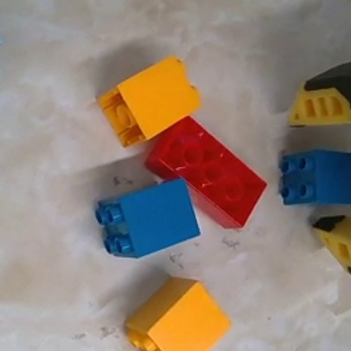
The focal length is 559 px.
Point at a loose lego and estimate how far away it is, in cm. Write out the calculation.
Position in the image: (149, 217)
Opposite edges: (102, 235), (193, 208)
Size in the image = √((193 − 102)² + (235 − 208)²) = 95 px
Physical size ≈ 5.2 cm
Depth = focal length × physical size / size in the image = 559 × 5.2 / 95 = 30.6 cm
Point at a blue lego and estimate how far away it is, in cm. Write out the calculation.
Position in the image: (322, 177)
Opposite edges: (322, 150), (322, 206)
Size in the image = 206 − 150 = 56 px
Physical size ≈ 3.3 cm
Depth = focal length × physical size / size in the image = 559 × 3.3 / 56 = 32.9 cm
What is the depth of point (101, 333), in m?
0.296
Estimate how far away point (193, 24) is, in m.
0.337
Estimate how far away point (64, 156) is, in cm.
29.6
